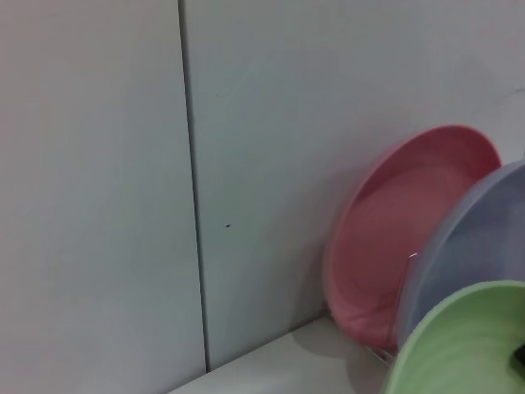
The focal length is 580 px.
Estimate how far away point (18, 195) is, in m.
0.34
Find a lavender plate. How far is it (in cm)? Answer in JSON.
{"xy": [472, 239], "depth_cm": 43.1}
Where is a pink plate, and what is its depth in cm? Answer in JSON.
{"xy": [401, 235], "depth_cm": 50.2}
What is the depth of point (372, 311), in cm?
50.0
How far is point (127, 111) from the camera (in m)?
0.36
